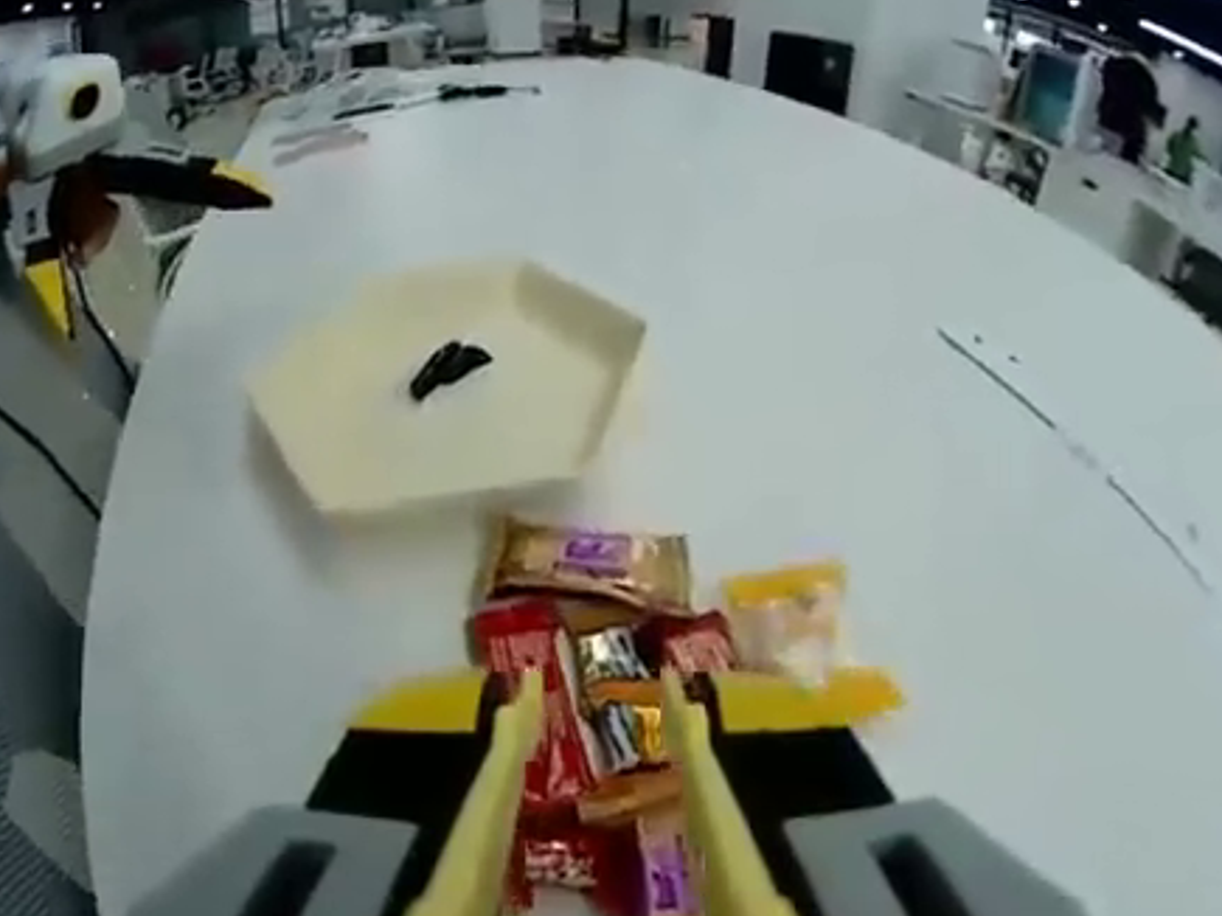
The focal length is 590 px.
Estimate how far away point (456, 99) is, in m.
1.04
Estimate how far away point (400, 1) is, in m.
4.93
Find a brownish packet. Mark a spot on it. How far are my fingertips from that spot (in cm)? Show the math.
Where the fingertips would meet: at (653, 659), depth ≈ 12.8 cm
Brownish packet: at (532, 557), depth ≈ 22.4 cm
Ahead = object depth - fingertip depth = 22.4 - 12.8 = 9.6 cm
Right of the fingertips ≈ -3.9 cm
Down from the fingertips ≈ -0.1 cm
Straight-line distance = √(ahead² + right² + down²) = √(9.6² + (-3.9)² + (-0.1)²) = 10.4 cm
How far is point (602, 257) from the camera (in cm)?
46.7
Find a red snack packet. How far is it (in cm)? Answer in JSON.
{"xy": [518, 633], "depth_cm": 20.5}
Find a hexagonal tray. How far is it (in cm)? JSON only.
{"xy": [523, 422], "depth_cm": 30.2}
